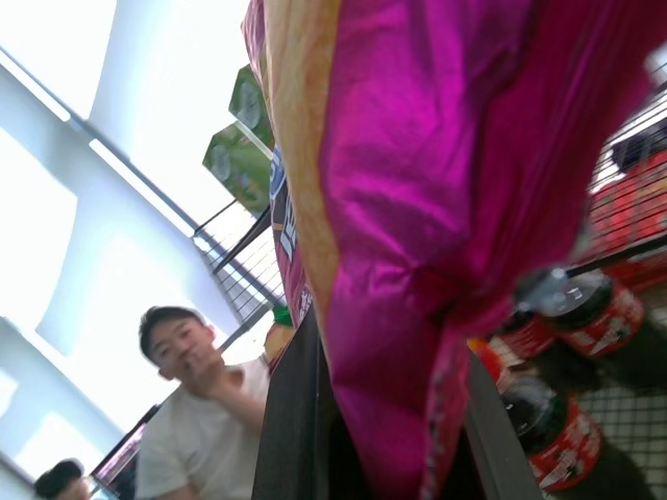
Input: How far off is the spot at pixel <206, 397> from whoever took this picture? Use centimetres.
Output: I'd say 94.7 centimetres.
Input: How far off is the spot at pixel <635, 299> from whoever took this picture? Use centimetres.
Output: I'd say 33.9 centimetres.
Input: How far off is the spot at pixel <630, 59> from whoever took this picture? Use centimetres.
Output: I'd say 3.9 centimetres.
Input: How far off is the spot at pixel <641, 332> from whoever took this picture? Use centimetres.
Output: I'd say 33.0 centimetres.
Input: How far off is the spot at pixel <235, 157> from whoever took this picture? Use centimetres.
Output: I'd say 49.4 centimetres.
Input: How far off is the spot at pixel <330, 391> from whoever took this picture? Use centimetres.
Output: I'd say 6.2 centimetres.
